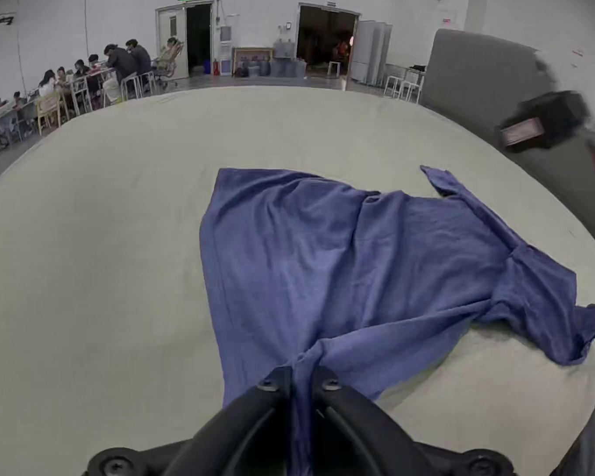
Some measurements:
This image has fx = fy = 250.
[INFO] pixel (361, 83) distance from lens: 572.1 centimetres
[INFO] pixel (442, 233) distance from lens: 26.7 centimetres
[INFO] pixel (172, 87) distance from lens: 426.6 centimetres
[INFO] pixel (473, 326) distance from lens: 19.0 centimetres
